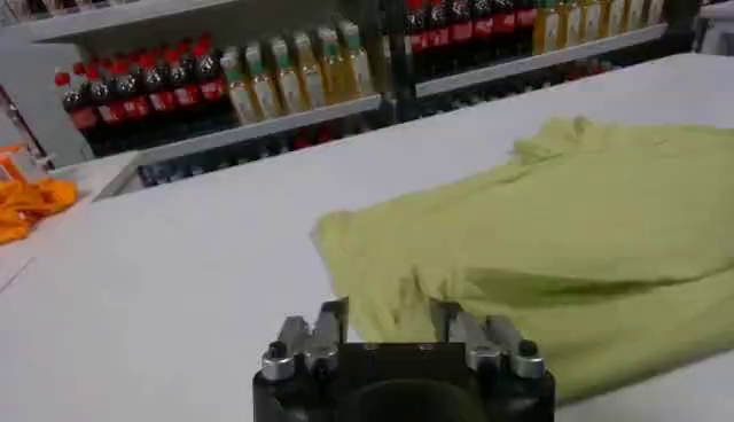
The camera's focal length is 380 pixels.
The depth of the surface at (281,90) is 43.8 inches.
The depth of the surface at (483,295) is 11.5 inches.
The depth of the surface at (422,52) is 44.9 inches.
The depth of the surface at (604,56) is 57.3 inches.
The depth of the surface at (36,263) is 18.9 inches.
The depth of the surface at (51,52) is 48.4 inches.
